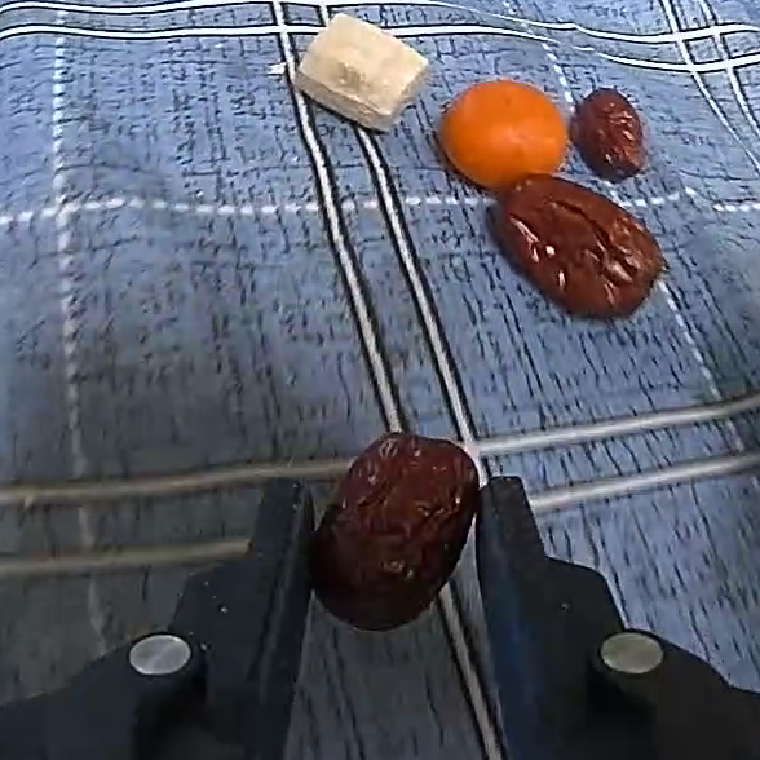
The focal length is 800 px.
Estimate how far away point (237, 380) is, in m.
0.168
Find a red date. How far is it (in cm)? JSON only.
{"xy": [397, 544], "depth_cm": 10.9}
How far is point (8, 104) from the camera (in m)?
0.195
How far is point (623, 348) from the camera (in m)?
0.197
